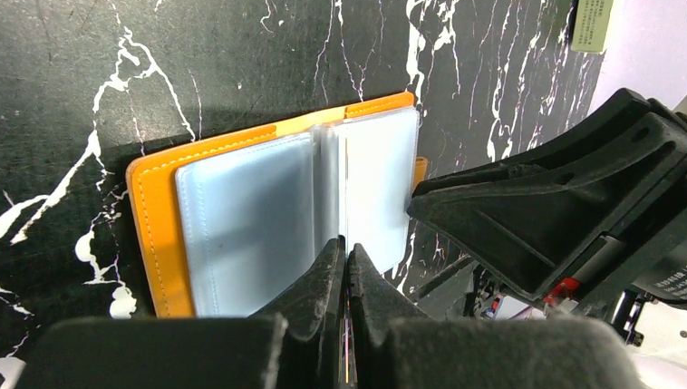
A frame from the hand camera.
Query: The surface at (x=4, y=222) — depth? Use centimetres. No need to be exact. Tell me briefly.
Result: It's roughly 10 cm from the lens.
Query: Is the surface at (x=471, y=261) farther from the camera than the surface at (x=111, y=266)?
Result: Yes
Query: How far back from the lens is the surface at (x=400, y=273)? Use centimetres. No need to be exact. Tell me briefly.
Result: That's 29 cm.
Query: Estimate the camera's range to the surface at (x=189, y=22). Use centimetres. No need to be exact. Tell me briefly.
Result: Roughly 12 cm from the viewpoint.
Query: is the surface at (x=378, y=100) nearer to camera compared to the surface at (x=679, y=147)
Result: No
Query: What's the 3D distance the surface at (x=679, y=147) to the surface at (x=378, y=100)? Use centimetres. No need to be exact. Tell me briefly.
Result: Estimated: 13 cm.
